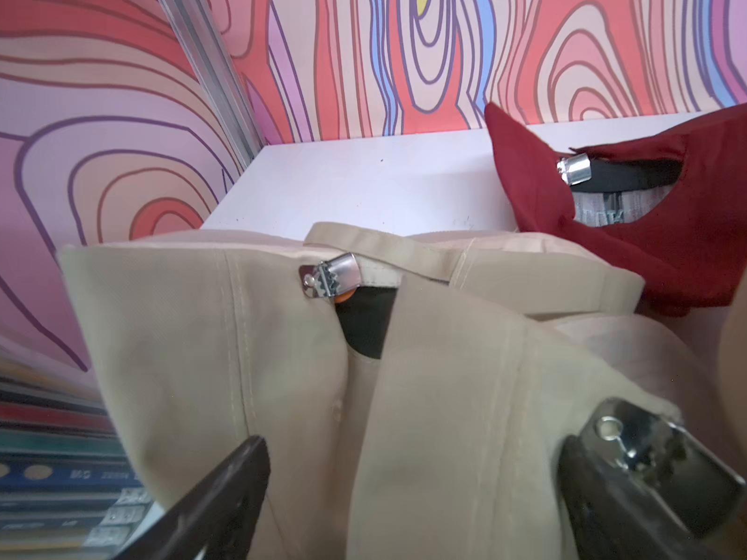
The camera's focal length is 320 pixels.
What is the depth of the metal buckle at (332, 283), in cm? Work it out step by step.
Actual span ≈ 1.8 cm
Opposite edges: (326, 261), (336, 296)
Span in pixels = √((336 - 326)² + (296 - 261)²) = 36 px
Distance from the camera = focal length × actual span / span in pixels = 320 × 1.8 / 36 = 16.0 cm
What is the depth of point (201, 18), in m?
0.363
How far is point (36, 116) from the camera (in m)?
0.233
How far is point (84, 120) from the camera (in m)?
0.263
